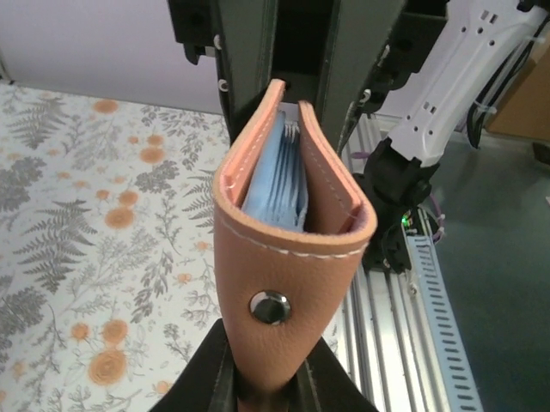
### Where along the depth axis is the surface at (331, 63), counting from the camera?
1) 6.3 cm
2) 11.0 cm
2)

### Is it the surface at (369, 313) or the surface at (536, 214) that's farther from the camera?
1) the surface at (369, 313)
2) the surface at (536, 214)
2)

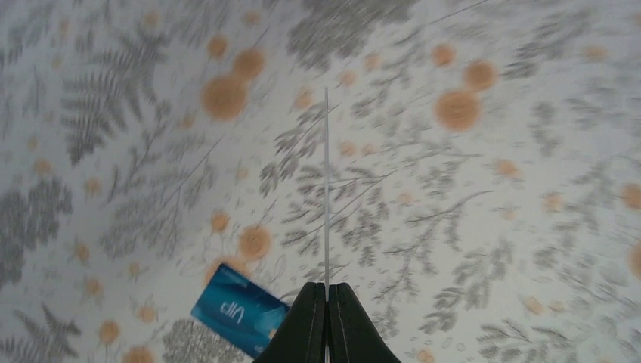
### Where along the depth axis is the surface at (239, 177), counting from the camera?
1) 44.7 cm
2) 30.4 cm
2)

